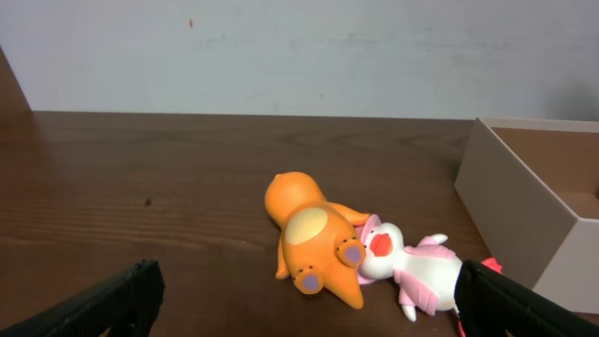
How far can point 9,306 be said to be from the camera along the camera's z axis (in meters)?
0.27

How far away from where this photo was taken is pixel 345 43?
537mm

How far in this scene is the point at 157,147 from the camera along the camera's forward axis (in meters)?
0.50

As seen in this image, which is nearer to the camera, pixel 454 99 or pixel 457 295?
pixel 457 295

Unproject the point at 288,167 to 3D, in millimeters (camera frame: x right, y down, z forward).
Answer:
(-17, -1, 455)

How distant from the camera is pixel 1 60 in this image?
0.56 m

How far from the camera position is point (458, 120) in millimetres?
605

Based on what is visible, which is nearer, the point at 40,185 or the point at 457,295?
the point at 457,295

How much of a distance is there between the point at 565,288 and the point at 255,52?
52.2cm

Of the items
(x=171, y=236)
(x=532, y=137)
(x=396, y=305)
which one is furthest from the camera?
(x=532, y=137)

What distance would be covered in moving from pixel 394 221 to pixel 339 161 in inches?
5.49

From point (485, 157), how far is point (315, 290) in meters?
0.24

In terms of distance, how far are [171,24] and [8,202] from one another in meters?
0.35

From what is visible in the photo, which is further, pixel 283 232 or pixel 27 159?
pixel 27 159

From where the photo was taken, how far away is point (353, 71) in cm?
56.4

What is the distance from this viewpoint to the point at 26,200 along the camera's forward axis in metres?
0.39

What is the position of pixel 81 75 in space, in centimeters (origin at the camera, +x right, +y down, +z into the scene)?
(-41.0, -17.4, 58.4)

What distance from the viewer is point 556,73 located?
553 millimetres

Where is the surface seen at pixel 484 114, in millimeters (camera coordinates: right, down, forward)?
(366, -108, 601)

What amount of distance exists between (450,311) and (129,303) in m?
0.27

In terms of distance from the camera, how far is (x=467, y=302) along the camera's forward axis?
8.5cm

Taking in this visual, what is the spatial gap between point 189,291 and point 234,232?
3.14 inches

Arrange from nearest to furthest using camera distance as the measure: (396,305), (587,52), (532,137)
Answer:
(396,305) < (532,137) < (587,52)
